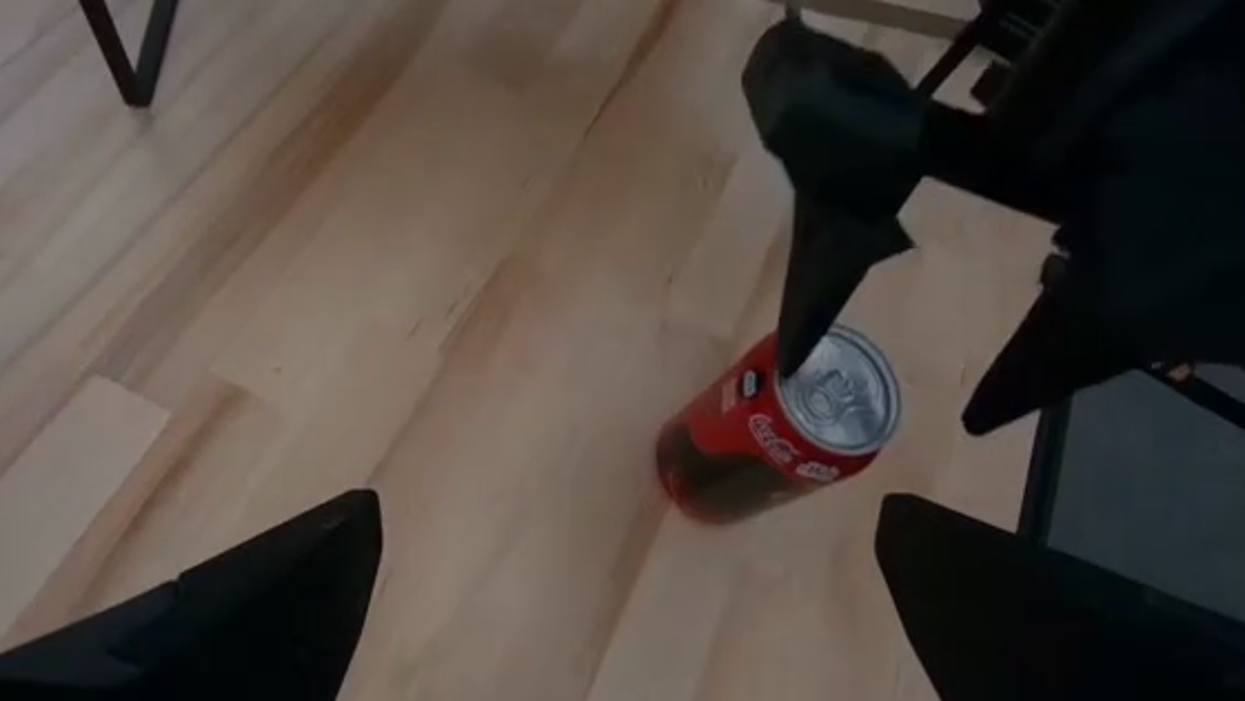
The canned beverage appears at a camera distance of eleven inches.
